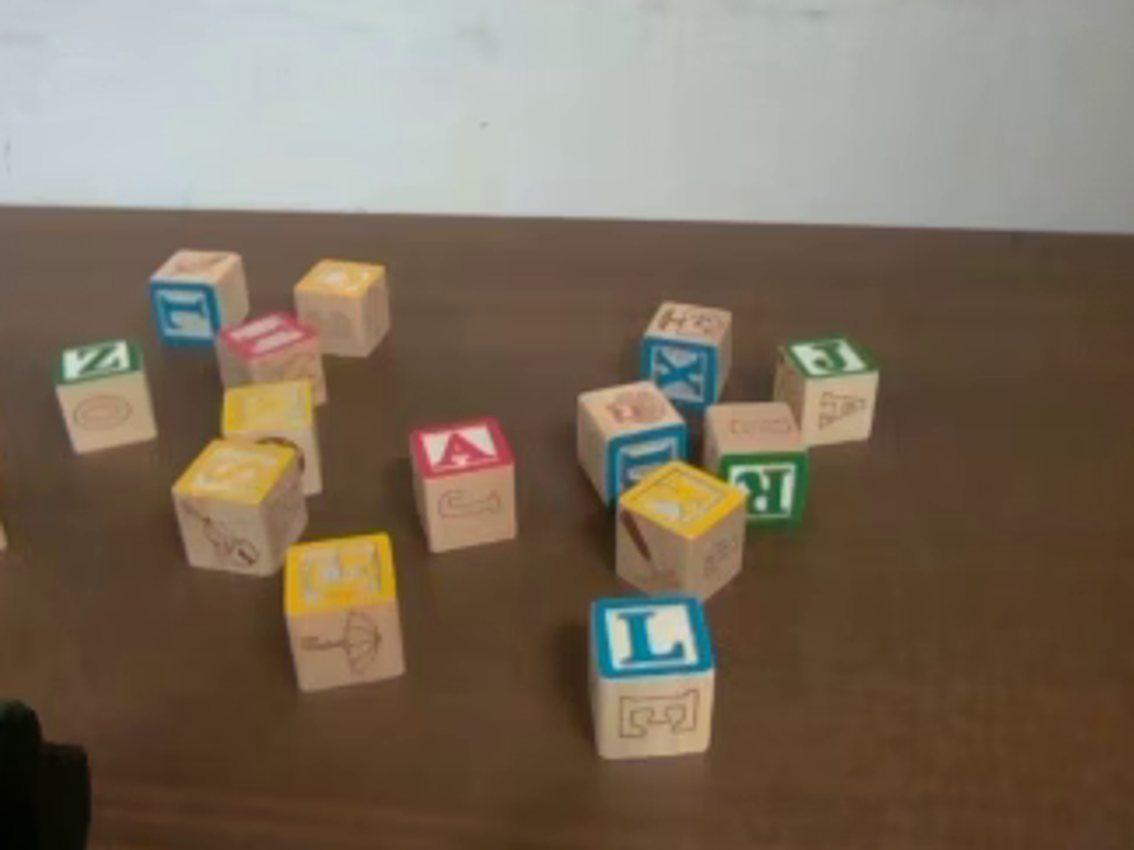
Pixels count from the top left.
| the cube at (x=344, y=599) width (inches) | 1.2 |
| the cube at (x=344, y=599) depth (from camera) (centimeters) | 31.5 |
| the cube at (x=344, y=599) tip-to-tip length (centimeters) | 4.2 |
